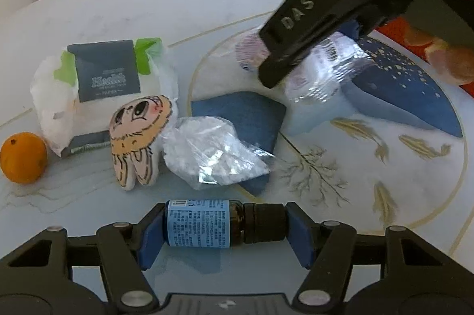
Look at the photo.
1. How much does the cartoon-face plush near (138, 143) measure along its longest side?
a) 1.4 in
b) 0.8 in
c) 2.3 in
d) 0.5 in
c
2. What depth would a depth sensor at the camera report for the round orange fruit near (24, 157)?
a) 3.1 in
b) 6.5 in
b
